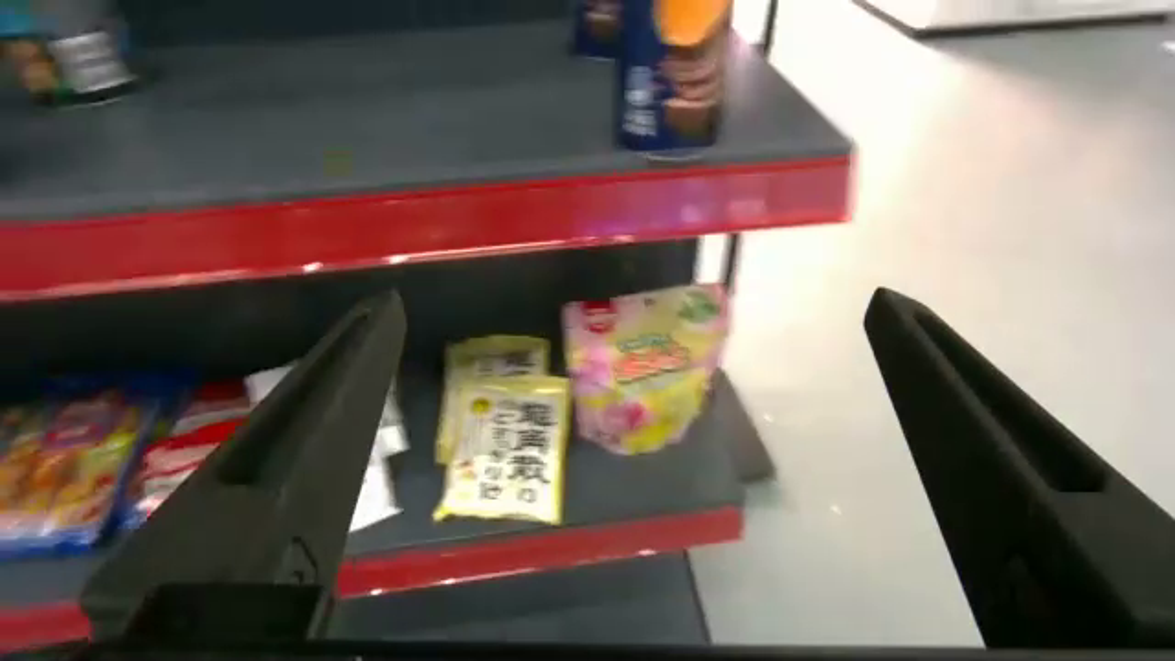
Prompt: Quick one: is the pink-and-green packet near [641, 368] under 10 cm wide?
Response: no

Prompt: camera to the yellow packet near [500, 450] distance pls
Answer in cm.
Response: 68.5 cm

